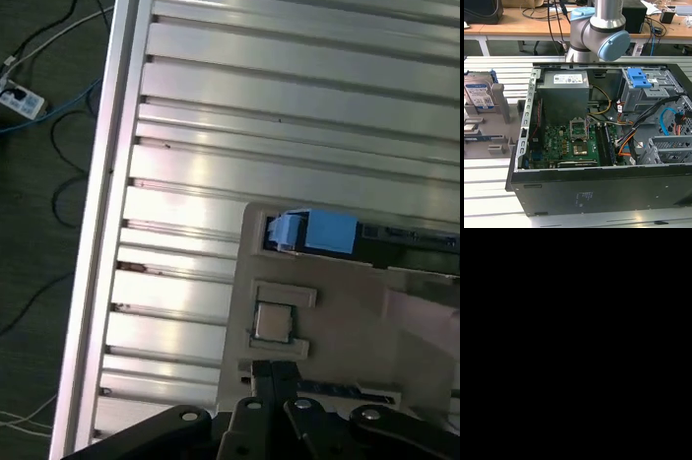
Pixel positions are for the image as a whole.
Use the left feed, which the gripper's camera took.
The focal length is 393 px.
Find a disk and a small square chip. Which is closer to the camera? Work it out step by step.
Disk: at (372, 245), depth ≈ 21.7 cm
Small square chip: at (274, 325), depth ≈ 35.3 cm
Comparison: 21.7 < 35.3
Closer: disk
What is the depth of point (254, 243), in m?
0.348
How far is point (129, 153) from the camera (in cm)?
37.3
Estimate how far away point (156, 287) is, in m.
0.370
